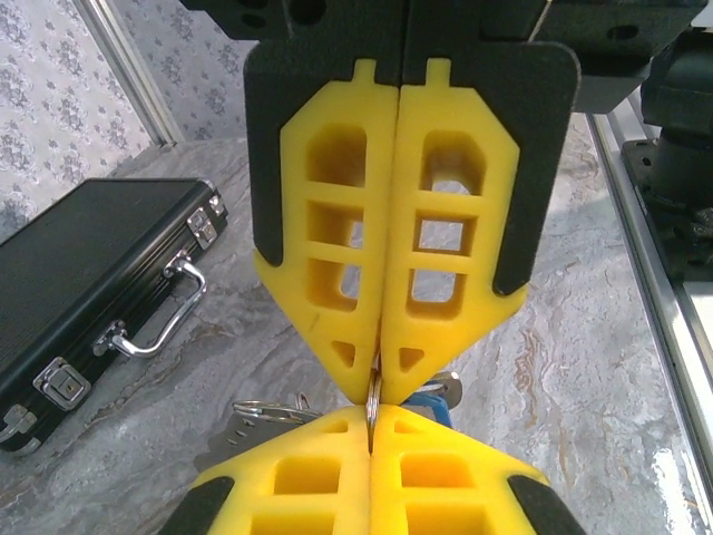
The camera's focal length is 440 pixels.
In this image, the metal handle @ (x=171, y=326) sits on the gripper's left.
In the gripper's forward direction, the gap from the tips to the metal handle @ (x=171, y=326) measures 26.5 centimeters.
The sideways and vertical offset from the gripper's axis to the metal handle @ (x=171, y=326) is 17.9 centimeters left and 14.7 centimeters down.
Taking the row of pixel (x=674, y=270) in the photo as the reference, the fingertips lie below it.
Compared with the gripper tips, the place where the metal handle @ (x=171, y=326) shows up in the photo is higher.
